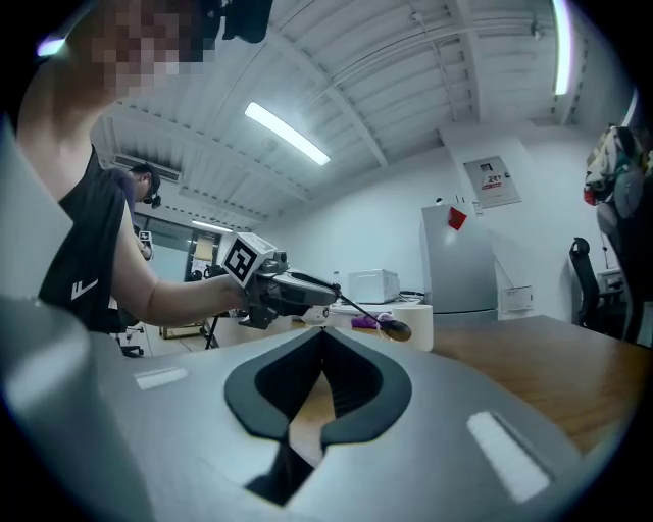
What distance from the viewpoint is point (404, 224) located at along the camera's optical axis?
1800 mm

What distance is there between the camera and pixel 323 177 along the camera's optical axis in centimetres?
265.9

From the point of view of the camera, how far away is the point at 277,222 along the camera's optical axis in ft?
11.753

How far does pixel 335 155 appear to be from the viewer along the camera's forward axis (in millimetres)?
2151

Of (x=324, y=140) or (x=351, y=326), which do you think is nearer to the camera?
(x=351, y=326)

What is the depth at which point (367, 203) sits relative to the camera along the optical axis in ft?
7.189

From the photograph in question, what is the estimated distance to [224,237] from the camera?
3.926 m

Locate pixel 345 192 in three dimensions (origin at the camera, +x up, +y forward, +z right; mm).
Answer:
(1112, 2500, 321)

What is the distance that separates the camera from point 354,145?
1948 mm

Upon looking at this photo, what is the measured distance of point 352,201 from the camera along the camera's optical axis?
7.779 feet

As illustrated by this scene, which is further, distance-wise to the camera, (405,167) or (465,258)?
(405,167)

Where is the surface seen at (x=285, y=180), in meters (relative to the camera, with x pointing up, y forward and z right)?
(1.407, 2.620, -0.758)

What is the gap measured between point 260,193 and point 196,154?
1.454m

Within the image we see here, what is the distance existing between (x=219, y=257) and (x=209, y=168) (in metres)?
2.407

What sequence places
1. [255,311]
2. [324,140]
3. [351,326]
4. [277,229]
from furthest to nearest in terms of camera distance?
[277,229] > [324,140] > [351,326] > [255,311]

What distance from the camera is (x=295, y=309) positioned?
264mm

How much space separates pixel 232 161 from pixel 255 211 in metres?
1.904

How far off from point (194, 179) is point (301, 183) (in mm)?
2193

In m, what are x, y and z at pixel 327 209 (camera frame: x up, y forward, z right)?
(0.853, 2.672, 0.010)

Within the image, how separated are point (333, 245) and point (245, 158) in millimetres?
1973

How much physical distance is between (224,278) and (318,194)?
9.675 ft

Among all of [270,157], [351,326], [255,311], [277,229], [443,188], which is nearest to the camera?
[255,311]

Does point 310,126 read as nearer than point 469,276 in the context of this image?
No
